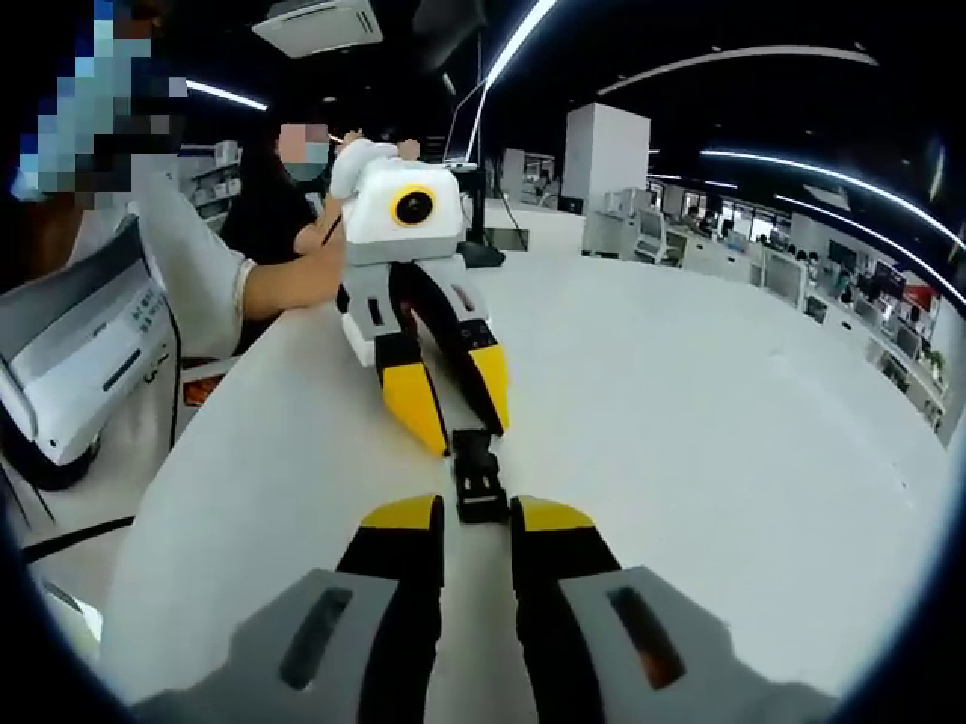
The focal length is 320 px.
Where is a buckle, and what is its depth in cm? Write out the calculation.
Pixel: (479, 475)
Endpoints: (455, 478), (499, 473)
Size in the image = √((499 − 455)² + (478 − 473)²) = 44 px
Real size ≈ 2.0 cm
Depth = focal length × real size / size in the image = 320 × 2.0 / 44 = 14.5 cm
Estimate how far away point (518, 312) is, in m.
0.327
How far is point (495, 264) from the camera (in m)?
0.484
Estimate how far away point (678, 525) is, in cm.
11.5
